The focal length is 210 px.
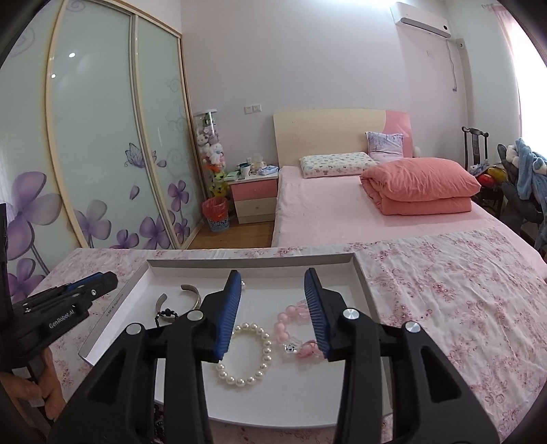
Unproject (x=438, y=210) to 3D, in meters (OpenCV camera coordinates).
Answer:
(0.896, -0.063, 0.890)

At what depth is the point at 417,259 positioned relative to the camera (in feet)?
0.882

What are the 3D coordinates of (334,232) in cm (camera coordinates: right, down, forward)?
(28.2, 4.7, 95.1)

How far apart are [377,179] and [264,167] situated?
120.0 centimetres

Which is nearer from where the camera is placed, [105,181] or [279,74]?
[105,181]

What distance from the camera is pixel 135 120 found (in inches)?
45.60

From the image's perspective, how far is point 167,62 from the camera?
1.397 metres

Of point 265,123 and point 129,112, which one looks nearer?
point 129,112

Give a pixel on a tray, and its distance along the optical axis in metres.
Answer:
(356,270), 0.246 metres

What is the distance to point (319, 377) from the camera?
0.492 feet

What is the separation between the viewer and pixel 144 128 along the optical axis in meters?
1.219

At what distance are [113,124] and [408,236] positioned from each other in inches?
69.79

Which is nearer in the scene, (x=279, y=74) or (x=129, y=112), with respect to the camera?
(x=129, y=112)

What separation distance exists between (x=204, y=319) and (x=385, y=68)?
254.4cm

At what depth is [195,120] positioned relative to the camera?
1.869m

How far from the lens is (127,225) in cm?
111.8

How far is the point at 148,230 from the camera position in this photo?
4.383ft

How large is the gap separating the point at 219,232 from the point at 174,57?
1922mm
